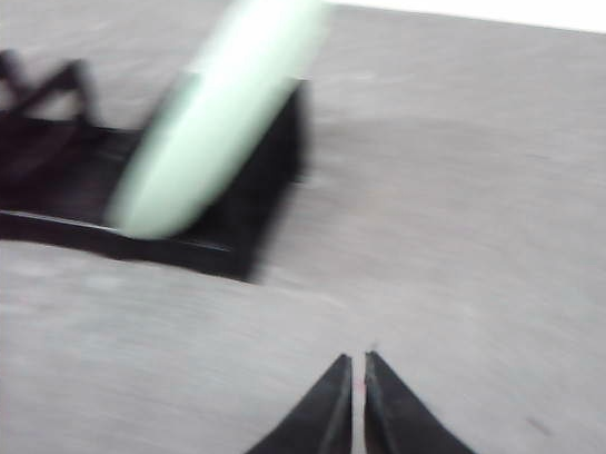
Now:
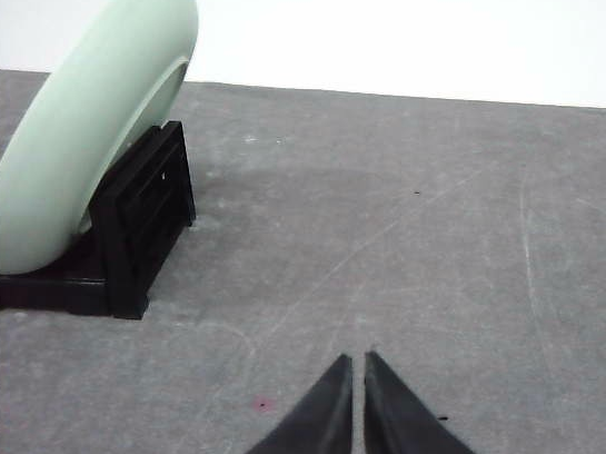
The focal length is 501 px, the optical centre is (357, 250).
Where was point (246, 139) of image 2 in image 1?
[363, 76]
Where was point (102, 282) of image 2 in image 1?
[228, 248]
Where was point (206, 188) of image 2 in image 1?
[321, 138]
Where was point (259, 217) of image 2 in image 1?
[368, 177]
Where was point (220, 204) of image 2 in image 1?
[335, 158]
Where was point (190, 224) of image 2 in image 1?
[305, 181]
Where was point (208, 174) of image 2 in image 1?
[324, 120]
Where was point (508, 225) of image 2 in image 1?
out of view
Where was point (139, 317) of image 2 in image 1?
[255, 282]
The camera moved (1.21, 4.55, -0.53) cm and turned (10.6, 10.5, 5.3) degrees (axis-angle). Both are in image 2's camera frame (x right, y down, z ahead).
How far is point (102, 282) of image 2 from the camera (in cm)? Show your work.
Match in image 1: (228, 248)
Lens distortion: small
Corrected for the turn = (228, 248) rotated by (-10.6, -10.5, -5.3) degrees = (125, 363)
Disparity in y = 363 - 282 = 81 px
Pixels from centre = 363 - 250 = 113 px
Depth = (focal length · move down - pixels from centre · move ahead) / disparity = (501 · 4.55 - 113 · (-0.53)) / 81 = (2279.55 - (-59.89)) / 81 = 2339.44 / 81 = 28.9 cm
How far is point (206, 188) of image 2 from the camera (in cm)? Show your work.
Match in image 1: (321, 138)
Lens distortion: small
Corrected for the turn = (321, 138) rotated by (-10.6, -10.5, -5.3) degrees = (222, 239)
Disparity in y = 239 - 188 = 51 px
Pixels from centre = 239 - 250 = -11 px
Depth = (focal length · move down - pixels from centre · move ahead) / disparity = (501 · 4.55 - (-11) · (-0.53)) / 51 = (2279.55 - 5.83) / 51 = 2273.72 / 51 = 44.6 cm
